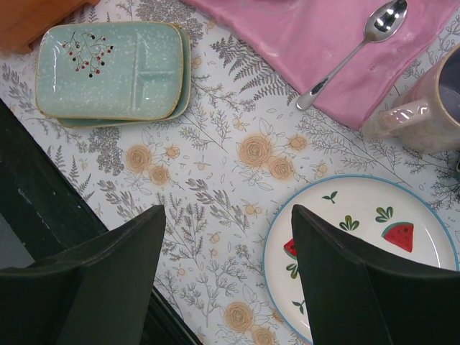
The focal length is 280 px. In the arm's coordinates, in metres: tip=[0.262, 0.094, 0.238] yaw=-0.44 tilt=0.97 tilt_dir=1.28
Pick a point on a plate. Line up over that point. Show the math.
Plate: at (109, 71)
Going straight down, the gripper lands at: (265, 204)
Offset right in the picture ≈ -0.217 m
Offset up in the picture ≈ 0.186 m
Picture right, in the arm's axes = (cos(yaw), sin(yaw)) = (cos(-0.44), sin(-0.44)) = (0.905, -0.426)
Picture up, in the arm's axes = (-sin(yaw), cos(yaw)) = (0.426, 0.905)
Move = offset right × picture right + offset up × picture up = -0.217 × (0.905, -0.426) + 0.186 × (0.426, 0.905) = (-0.117, 0.261) m
New position = tip + move = (0.262, 0.094) + (-0.117, 0.261) = (0.145, 0.355) m
Distance to move = √((-0.117)² + 0.261²) = 0.286 m
Lined up before moving (within 0.02 m)? 0.286 ≥ 0.02, so no
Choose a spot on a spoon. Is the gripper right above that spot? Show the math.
Spoon: at (385, 21)
Going straight down, the gripper lands at: (265, 204)
Offset right in the picture ≈ 0.145 m
Offset up in the picture ≈ 0.215 m
Picture right, in the arm's axes = (cos(yaw), sin(yaw)) = (cos(-0.44), sin(-0.44)) = (0.905, -0.426)
Picture up, in the arm's axes = (-sin(yaw), cos(yaw)) = (0.426, 0.905)
Move = offset right × picture right + offset up × picture up = 0.145 × (0.905, -0.426) + 0.215 × (0.426, 0.905) = (0.223, 0.133) m
New position = tip + move = (0.262, 0.094) + (0.223, 0.133) = (0.485, 0.227) m
Distance to move = √(0.223² + 0.133²) = 0.260 m
Lined up (within 0.02 m)? 0.260 ≥ 0.02, so no
